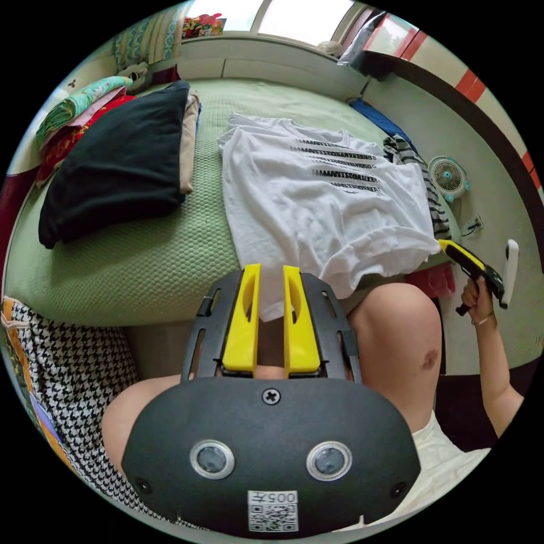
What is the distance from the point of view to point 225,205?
0.611 ft

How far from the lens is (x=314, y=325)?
78 millimetres

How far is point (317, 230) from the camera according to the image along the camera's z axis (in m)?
0.207

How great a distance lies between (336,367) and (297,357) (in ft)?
0.060

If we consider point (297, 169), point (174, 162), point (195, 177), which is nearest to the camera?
point (174, 162)

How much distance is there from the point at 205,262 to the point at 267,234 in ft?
0.268

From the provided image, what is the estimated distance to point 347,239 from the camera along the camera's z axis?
0.212 metres

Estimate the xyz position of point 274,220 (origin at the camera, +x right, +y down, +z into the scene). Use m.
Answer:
(0.000, -0.070, 0.194)

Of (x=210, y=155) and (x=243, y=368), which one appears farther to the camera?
(x=210, y=155)

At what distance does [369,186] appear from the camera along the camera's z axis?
10.83 inches

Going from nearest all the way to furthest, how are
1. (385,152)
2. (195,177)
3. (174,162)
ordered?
(174,162) < (195,177) < (385,152)

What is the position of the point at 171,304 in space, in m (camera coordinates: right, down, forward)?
(-0.127, 0.036, 0.170)

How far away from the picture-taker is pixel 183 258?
0.169m

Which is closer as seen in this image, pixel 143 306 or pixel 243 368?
pixel 243 368

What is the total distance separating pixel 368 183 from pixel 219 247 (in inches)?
13.02

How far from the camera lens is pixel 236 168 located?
0.192 meters

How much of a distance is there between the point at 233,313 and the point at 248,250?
0.114 m

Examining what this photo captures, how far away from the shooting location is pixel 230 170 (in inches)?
7.72

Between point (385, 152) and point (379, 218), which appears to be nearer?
point (379, 218)

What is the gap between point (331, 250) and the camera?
0.209 m

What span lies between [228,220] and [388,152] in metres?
0.545

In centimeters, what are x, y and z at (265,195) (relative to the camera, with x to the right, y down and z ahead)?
(-1.2, -10.6, 19.6)

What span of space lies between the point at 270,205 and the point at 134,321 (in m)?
0.249
